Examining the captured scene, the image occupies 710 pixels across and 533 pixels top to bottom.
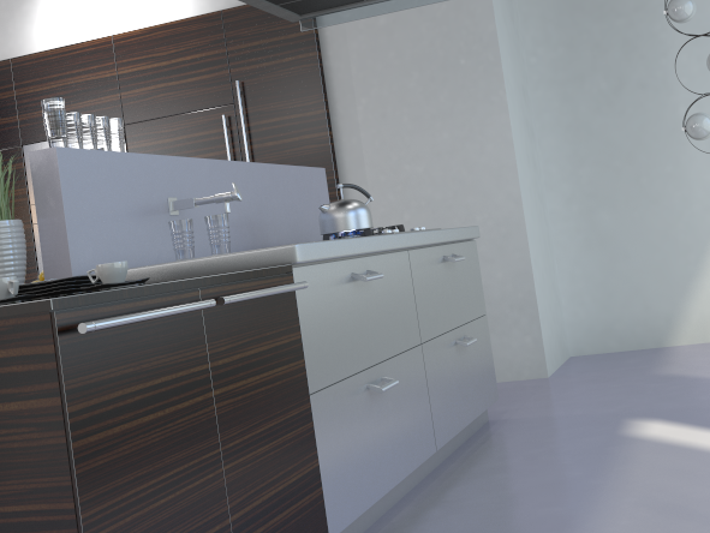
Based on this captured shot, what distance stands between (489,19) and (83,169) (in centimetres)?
346

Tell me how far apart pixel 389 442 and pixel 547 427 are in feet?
4.35

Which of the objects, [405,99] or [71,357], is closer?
[71,357]

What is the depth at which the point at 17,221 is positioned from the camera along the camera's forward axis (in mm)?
3181

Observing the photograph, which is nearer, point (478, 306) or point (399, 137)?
point (478, 306)

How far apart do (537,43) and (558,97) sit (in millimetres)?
384

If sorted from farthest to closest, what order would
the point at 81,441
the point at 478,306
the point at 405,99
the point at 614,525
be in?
the point at 405,99 > the point at 478,306 > the point at 614,525 > the point at 81,441

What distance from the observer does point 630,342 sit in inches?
268

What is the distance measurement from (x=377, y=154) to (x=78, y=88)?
6.95 ft

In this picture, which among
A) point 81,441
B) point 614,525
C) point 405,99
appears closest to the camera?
point 81,441

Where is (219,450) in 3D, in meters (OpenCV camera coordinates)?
(-0.30, 0.41, 2.43)

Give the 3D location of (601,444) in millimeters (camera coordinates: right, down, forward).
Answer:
(947, 683, 4123)

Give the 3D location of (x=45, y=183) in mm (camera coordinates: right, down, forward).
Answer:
(-928, -251, 3203)

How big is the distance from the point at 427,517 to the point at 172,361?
1.41 meters

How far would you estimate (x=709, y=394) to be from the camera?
191 inches

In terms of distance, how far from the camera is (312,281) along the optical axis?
3.08 metres

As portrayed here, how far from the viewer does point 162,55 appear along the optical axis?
6.80m

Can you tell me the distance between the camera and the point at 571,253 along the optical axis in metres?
6.91

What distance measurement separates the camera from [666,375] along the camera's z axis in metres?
5.60

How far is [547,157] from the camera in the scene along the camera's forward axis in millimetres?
6924

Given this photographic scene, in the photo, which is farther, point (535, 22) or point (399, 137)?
point (535, 22)

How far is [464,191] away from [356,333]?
3.03m

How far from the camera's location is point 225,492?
2439 millimetres
